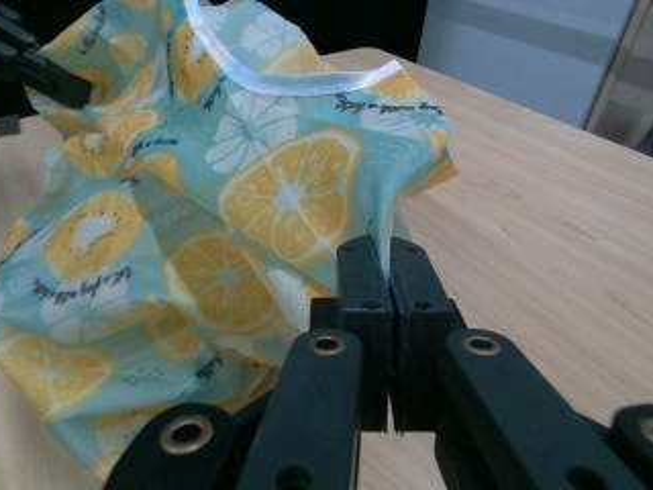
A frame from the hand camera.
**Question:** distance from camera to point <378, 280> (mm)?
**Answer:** 91 mm

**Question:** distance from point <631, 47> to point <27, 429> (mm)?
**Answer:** 1541 mm

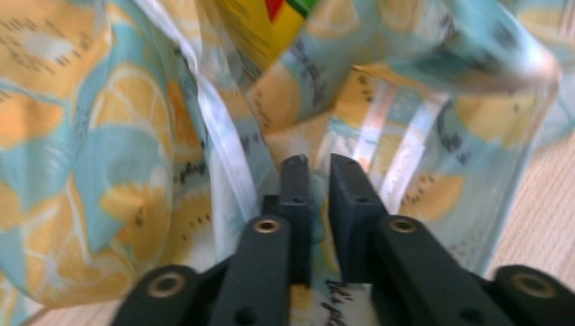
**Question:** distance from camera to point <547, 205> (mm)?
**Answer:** 112 mm

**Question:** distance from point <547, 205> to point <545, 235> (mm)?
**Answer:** 12 mm

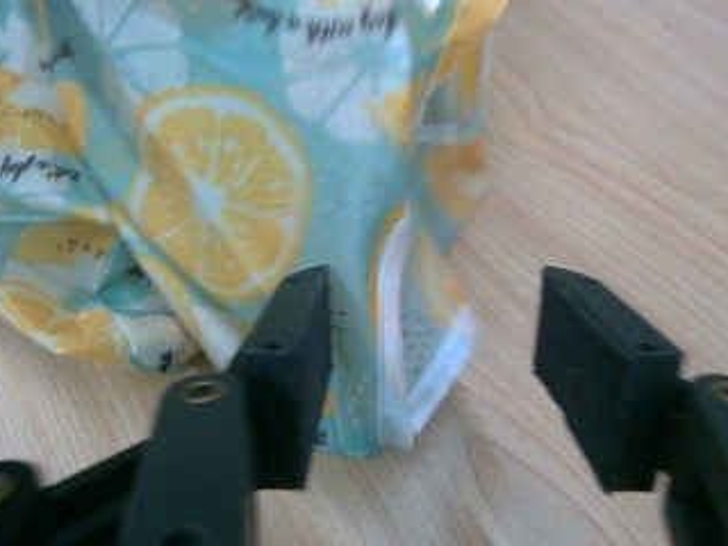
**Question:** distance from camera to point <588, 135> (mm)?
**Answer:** 205 mm

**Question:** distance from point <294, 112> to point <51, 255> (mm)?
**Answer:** 88 mm

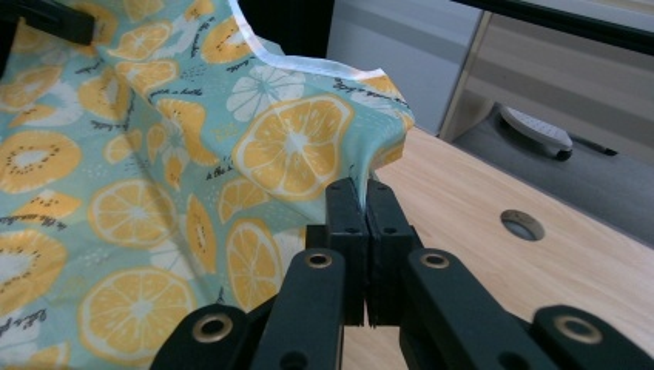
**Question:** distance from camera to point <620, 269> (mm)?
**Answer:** 351 mm

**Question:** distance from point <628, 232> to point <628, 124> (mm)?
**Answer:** 456 mm

